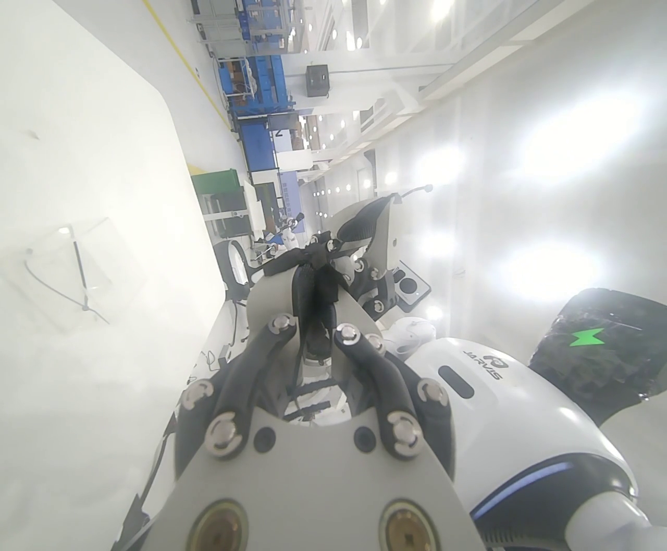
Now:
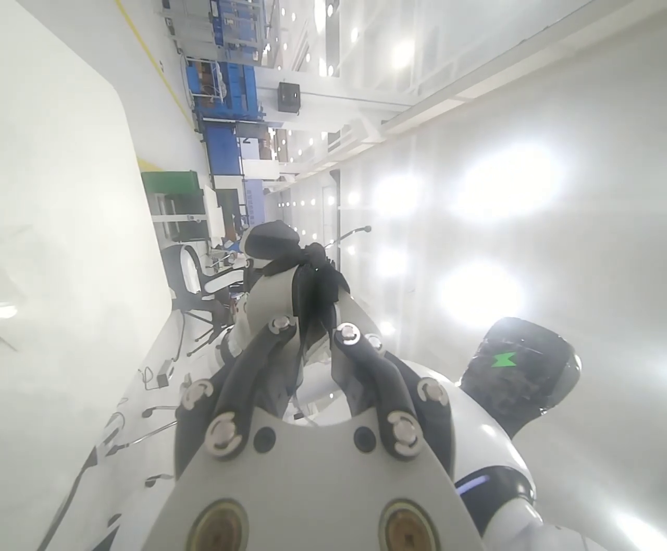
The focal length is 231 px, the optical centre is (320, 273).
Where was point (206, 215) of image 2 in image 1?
[248, 210]
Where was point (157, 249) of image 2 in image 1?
[209, 244]
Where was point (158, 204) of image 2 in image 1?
[206, 204]
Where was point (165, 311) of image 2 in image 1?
[219, 301]
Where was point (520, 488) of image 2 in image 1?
[614, 481]
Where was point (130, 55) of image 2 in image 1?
[170, 67]
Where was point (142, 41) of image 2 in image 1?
[179, 51]
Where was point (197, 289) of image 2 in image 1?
[245, 280]
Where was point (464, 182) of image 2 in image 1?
[523, 143]
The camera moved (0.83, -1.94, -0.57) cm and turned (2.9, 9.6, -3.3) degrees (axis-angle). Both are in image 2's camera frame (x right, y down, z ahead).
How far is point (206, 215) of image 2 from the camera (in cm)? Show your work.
In image 1: (248, 210)
Lens distortion: small
With the camera's turn undone = (248, 210) rotated by (-2.9, -9.6, 3.3) degrees = (208, 213)
Shift in x = 208 - 206 = 2 px, too small to triangulate
Depth by eye ≈ 213.4 cm
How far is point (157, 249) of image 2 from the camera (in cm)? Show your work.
In image 1: (209, 244)
Lens distortion: small
With the camera's turn undone = (209, 244) rotated by (-2.9, -9.6, 3.3) degrees = (159, 245)
Shift in y = 245 - 249 = -4 px, too small to triangulate
Depth by eye ≈ 67.0 cm
